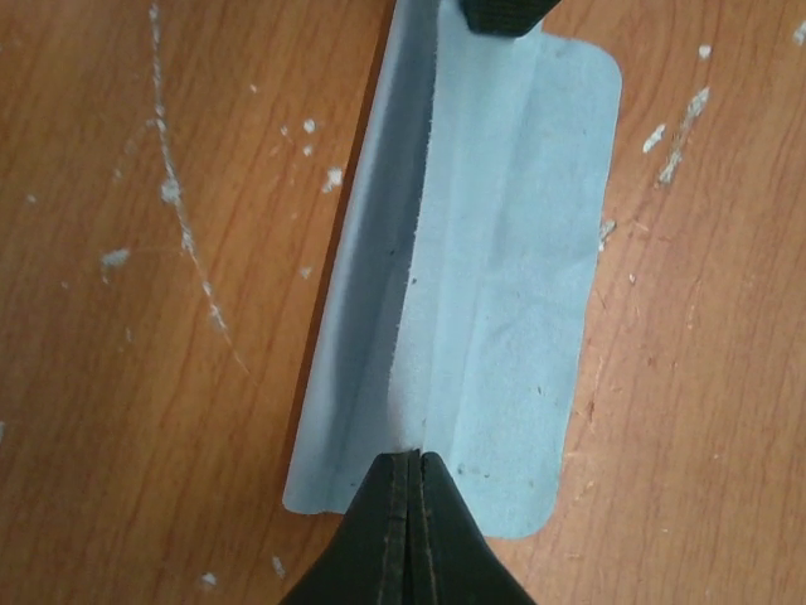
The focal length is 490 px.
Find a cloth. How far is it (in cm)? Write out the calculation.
Pixel: (504, 252)
Edge pixels: (339, 248), (585, 302)
Span in the image = sqrt((585 - 339)**2 + (302 - 248)**2) = 252 px
Actual span ~ 6.6 cm
Distance from the camera = focal length * actual span / span in the image = 490 * 6.6 / 252 = 12.8 cm
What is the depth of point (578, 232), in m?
0.132
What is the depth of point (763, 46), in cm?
14.3
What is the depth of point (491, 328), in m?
0.125
